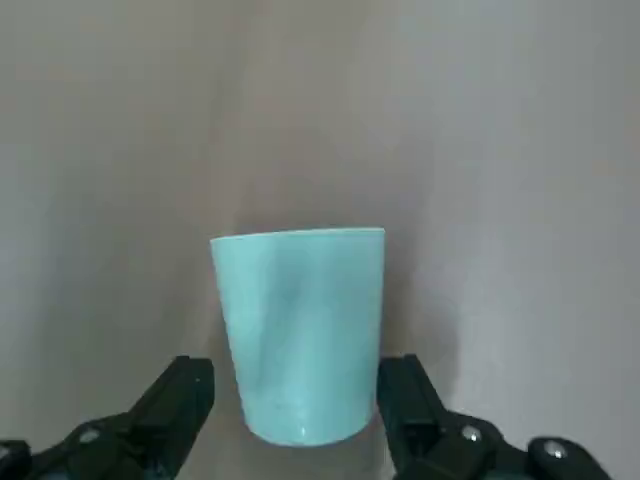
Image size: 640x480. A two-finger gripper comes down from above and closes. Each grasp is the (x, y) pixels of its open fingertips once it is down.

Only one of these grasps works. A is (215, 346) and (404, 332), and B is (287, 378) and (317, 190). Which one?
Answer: A

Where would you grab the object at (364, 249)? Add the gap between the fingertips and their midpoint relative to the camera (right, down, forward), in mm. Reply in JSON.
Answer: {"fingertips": [[213, 340], [405, 327]], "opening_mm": 84, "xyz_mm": [-7, 39, 165]}

